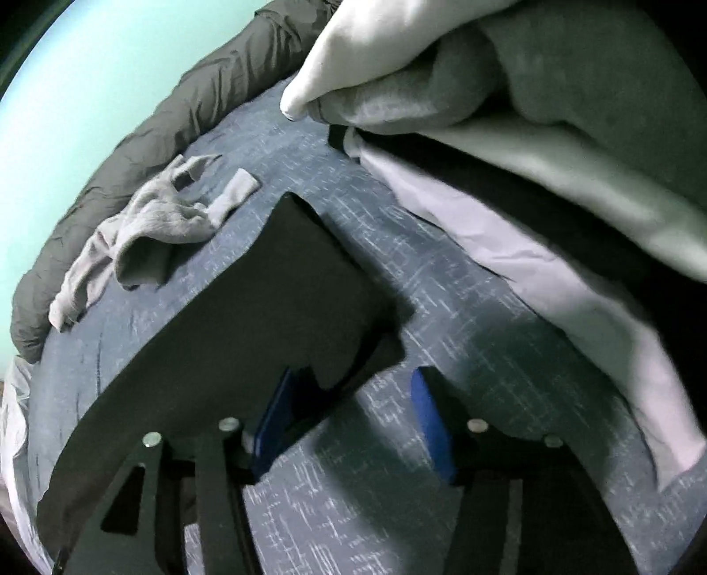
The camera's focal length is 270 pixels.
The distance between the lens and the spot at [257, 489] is 4.8 in.
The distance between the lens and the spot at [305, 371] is 5.2 in.
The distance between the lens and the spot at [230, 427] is 2.9 in.
